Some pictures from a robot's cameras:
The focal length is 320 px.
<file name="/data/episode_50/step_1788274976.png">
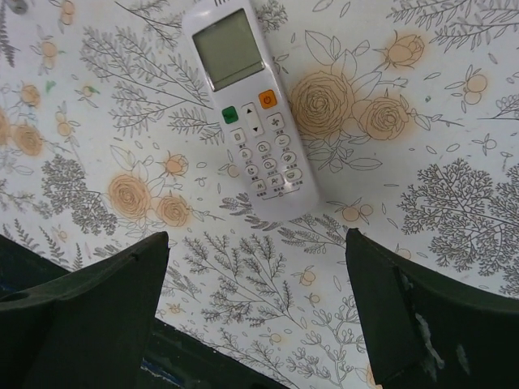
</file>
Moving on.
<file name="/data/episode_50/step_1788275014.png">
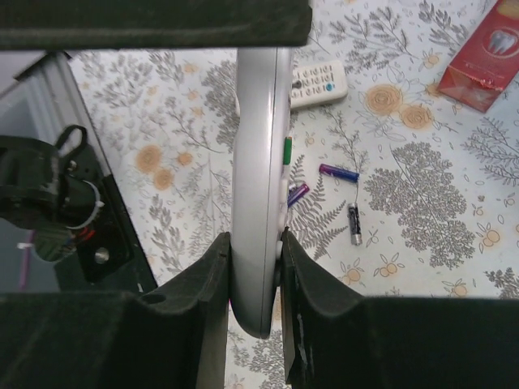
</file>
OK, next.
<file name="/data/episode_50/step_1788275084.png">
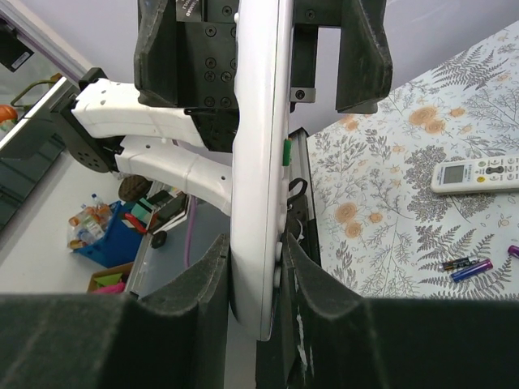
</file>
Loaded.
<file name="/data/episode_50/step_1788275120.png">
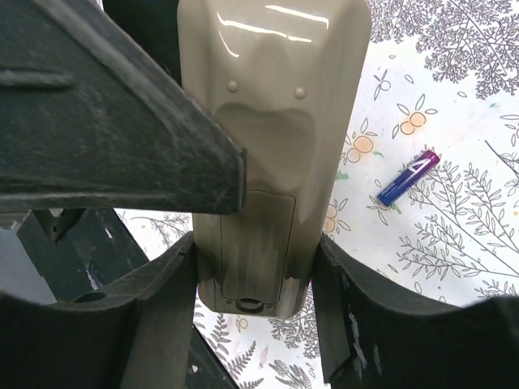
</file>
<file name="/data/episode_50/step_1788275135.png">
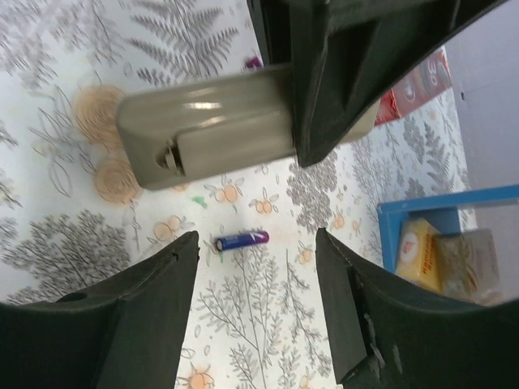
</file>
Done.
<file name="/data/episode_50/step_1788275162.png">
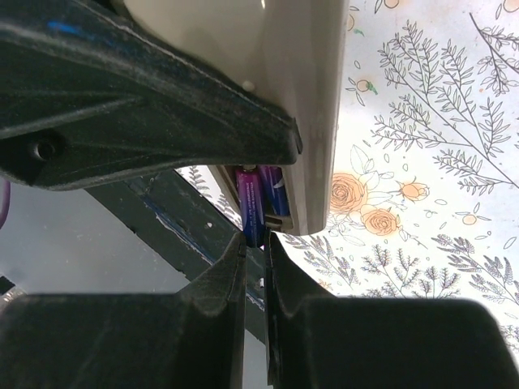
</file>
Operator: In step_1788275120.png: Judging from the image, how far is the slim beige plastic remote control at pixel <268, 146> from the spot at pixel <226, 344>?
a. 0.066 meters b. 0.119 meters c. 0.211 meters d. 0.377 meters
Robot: c. 0.211 meters
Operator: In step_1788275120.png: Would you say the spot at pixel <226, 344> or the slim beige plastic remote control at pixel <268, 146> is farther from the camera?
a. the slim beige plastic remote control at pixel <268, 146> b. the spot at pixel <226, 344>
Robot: b. the spot at pixel <226, 344>
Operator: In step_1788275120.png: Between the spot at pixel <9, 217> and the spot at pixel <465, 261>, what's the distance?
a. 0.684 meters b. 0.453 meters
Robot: b. 0.453 meters
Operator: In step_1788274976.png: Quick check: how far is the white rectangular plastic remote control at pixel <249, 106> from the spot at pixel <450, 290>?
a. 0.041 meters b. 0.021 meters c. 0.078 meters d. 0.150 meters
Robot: d. 0.150 meters
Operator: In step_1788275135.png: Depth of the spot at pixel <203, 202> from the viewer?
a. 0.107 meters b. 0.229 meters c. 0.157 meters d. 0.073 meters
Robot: b. 0.229 meters
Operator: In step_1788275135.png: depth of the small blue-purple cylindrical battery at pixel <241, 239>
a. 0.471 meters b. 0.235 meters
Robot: b. 0.235 meters
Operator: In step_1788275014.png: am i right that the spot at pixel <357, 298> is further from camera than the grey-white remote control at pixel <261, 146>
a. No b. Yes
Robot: a. No
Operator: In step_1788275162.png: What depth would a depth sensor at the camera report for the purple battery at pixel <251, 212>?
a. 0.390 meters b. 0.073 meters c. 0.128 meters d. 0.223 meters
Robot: c. 0.128 meters
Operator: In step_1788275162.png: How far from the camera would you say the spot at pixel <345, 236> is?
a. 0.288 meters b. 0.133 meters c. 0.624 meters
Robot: a. 0.288 meters
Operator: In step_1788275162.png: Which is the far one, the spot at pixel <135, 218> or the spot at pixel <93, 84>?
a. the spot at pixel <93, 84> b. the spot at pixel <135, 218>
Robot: b. the spot at pixel <135, 218>
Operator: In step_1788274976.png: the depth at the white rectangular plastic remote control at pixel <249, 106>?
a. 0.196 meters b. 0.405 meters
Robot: a. 0.196 meters
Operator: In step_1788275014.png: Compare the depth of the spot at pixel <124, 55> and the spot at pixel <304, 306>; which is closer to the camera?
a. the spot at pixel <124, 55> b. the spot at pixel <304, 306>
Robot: b. the spot at pixel <304, 306>
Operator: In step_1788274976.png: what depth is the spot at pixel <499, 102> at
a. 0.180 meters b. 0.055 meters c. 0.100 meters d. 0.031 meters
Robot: a. 0.180 meters
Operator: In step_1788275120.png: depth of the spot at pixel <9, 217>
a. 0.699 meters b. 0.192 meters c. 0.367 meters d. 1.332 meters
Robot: c. 0.367 meters
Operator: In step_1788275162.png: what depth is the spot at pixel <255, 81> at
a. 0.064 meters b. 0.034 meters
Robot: a. 0.064 meters
